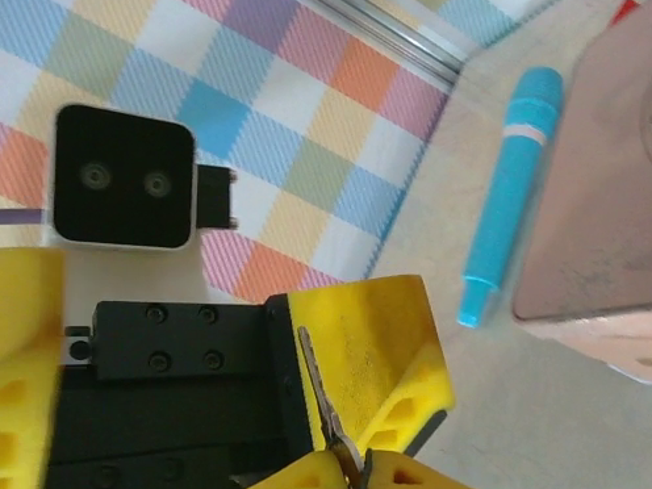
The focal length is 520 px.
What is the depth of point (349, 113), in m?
0.800
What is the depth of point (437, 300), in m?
0.528
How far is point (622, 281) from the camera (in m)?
0.200
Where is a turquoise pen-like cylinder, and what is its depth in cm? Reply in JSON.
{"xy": [534, 107], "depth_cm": 43.8}
